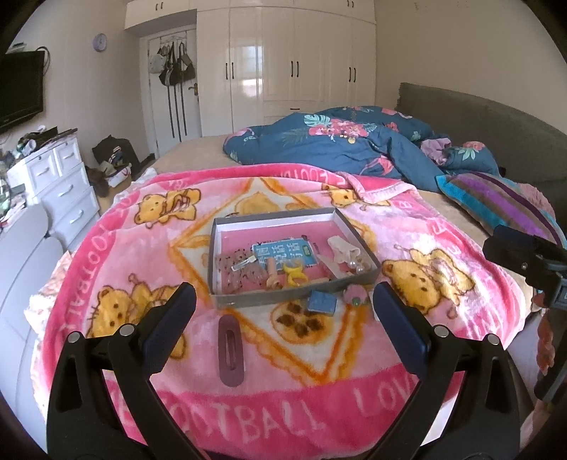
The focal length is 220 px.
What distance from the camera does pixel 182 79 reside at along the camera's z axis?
7.852 ft

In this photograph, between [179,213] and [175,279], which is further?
[179,213]

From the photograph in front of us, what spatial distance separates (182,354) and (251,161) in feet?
2.49

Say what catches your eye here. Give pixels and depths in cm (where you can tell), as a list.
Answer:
- maroon hair clip (230, 349): 25.8 cm
- blanket (142, 283): 35.6 cm
- striped pillow (496, 202)
- blue floral duvet (337, 145): 71.3 cm
- small blue box (321, 303): 32.2 cm
- grey shallow box (260, 297): 33.1 cm

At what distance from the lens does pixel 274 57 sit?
82.19 inches

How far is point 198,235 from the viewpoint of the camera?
0.49 meters

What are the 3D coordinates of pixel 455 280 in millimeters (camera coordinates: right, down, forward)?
(378, 122, 356)

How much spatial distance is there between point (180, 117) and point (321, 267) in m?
3.32

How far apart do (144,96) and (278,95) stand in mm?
2055

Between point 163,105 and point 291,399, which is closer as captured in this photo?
point 291,399

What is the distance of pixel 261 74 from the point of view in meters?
2.19

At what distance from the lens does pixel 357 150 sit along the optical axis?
730 millimetres

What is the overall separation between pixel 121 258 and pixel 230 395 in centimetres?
38.4

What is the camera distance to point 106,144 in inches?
59.94

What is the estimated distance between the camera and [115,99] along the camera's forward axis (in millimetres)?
1682

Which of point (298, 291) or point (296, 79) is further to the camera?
point (296, 79)

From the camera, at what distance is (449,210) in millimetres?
641

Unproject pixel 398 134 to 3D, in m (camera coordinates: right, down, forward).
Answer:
(0.445, -0.349, 0.706)
